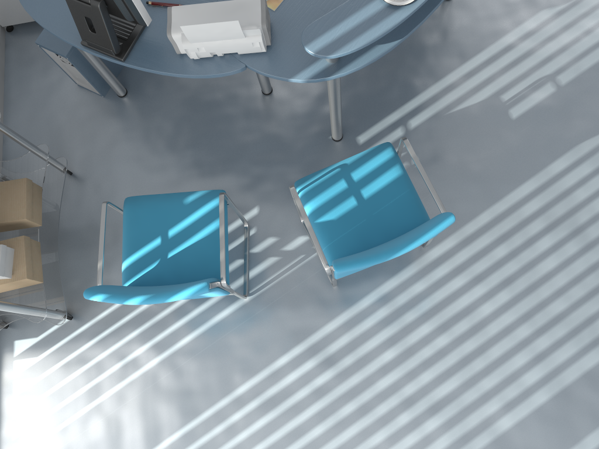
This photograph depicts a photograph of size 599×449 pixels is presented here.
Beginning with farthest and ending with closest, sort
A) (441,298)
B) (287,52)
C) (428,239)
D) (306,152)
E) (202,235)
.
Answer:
(306,152) → (441,298) → (202,235) → (287,52) → (428,239)

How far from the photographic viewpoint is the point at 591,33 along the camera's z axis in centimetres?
281

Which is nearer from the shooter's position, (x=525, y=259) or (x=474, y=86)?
(x=525, y=259)

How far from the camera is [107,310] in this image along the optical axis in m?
2.67

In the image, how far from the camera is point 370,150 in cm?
234

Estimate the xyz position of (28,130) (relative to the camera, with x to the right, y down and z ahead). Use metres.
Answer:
(-1.56, -0.54, 2.99)

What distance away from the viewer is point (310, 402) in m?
2.46

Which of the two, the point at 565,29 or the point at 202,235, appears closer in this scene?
the point at 202,235

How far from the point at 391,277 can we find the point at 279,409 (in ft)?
2.74

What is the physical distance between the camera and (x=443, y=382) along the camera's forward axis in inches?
95.5

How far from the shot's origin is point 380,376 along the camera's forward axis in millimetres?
2462

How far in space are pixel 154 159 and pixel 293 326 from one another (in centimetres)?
120

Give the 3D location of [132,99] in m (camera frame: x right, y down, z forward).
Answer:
(-0.96, -0.72, 2.97)

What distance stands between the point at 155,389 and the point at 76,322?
0.55 meters

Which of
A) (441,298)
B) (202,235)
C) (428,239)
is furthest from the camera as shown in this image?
(441,298)

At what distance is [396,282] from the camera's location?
256 centimetres

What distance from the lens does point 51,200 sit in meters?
2.73

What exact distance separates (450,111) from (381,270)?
938 mm

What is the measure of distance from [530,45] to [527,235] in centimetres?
106

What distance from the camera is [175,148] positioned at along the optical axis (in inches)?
113

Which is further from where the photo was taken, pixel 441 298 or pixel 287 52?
pixel 441 298

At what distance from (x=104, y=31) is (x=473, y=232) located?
74.9 inches

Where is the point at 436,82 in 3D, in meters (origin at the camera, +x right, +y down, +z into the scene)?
(0.74, -0.77, 2.82)
